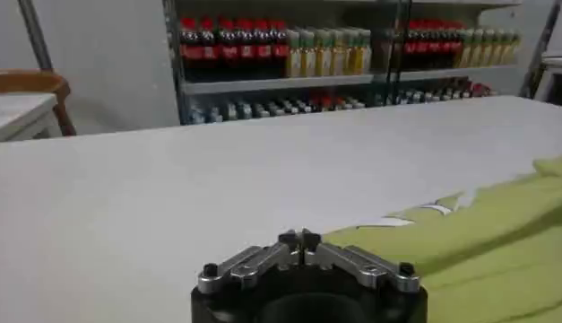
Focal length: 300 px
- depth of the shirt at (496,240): 26.6 centimeters.
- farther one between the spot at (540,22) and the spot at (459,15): The spot at (540,22).
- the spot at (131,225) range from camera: 29.2 centimeters.
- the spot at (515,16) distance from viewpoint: 210.6 centimeters.
